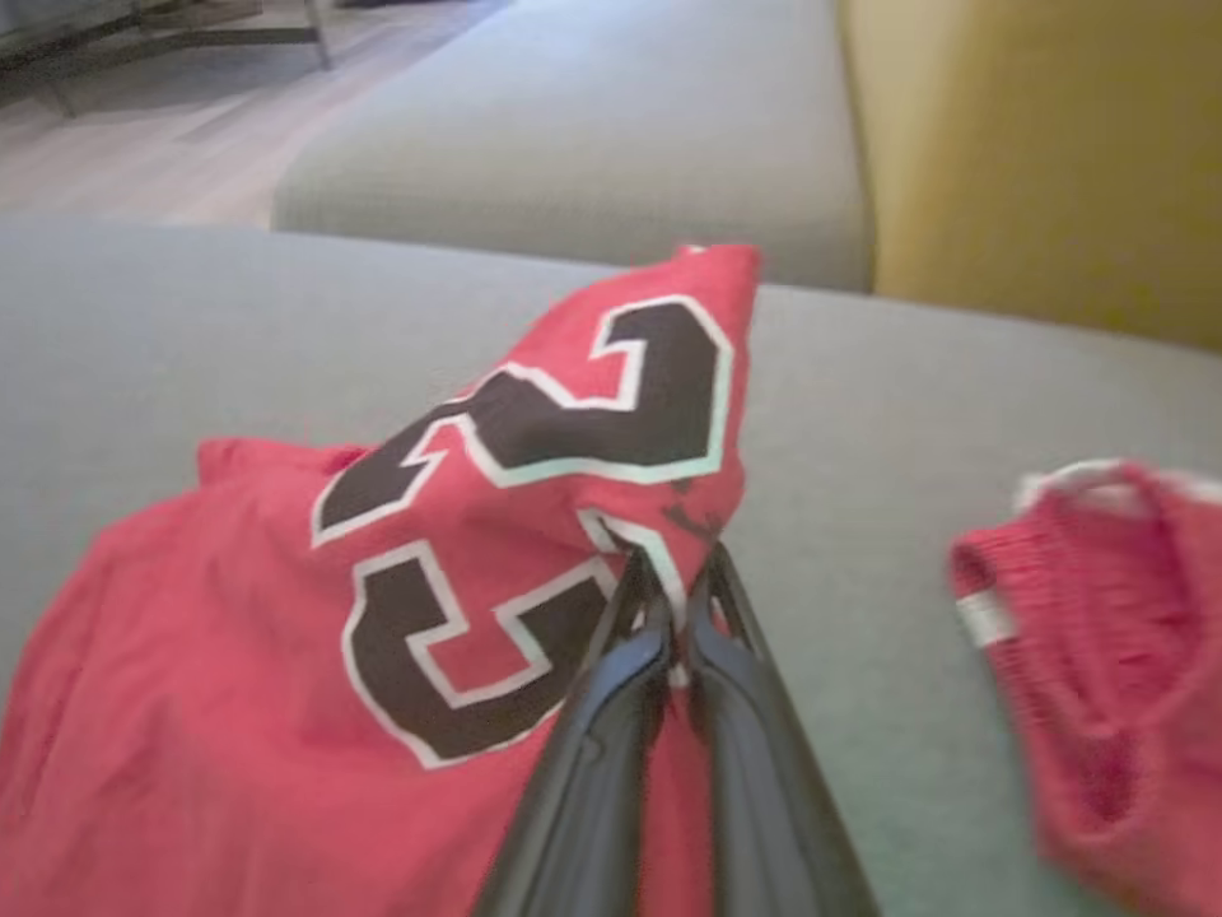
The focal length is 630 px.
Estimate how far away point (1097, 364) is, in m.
0.33
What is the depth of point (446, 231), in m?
0.54
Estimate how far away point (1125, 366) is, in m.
0.33
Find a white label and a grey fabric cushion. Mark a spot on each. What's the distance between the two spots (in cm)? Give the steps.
White label: at (984, 615), depth ≈ 19.9 cm
Grey fabric cushion: at (616, 129), depth ≈ 56.3 cm
Gap in the image plane ≈ 40.6 cm
Depth gap = 56.3 - 19.9 = 36.4 cm
Total distance = sqrt(gap in the image plane^2 + depth gap^2) = sqrt(40.6^2 + 36.4^2) = 54.5 cm
